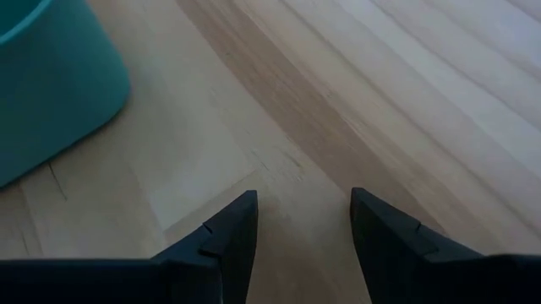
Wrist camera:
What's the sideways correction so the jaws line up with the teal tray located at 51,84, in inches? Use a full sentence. The side-to-side move that centers the gripper on the teal tray located at 51,84 is 3.5 in left.
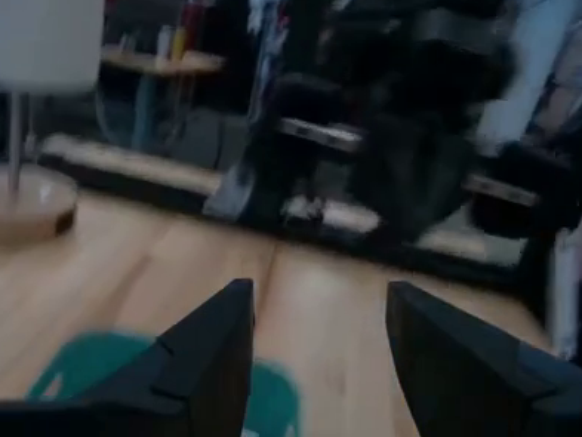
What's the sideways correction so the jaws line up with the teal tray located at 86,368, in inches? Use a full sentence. The side-to-side move that centers the gripper on the teal tray located at 86,368 is 5.4 in left.
